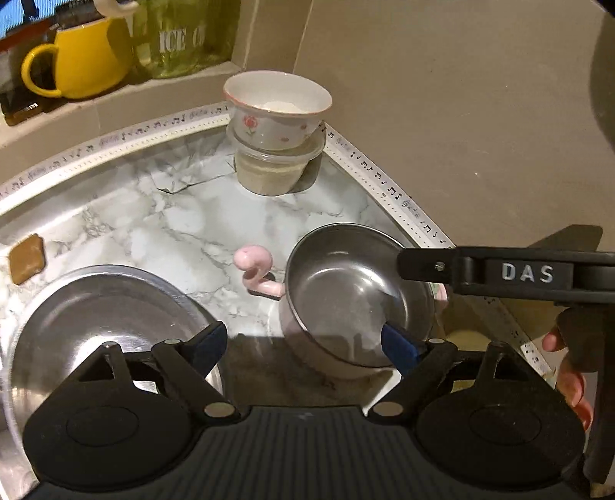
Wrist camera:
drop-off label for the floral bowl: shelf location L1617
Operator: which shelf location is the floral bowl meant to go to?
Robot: it should go to shelf location L1617.
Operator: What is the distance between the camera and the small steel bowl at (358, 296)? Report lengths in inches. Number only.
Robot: 10.2
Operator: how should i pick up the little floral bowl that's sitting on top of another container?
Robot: grip it gently by the rim and lift it straight up so the container under it doesn't tip.
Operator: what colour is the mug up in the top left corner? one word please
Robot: yellow
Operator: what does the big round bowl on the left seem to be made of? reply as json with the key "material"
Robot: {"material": "metal"}
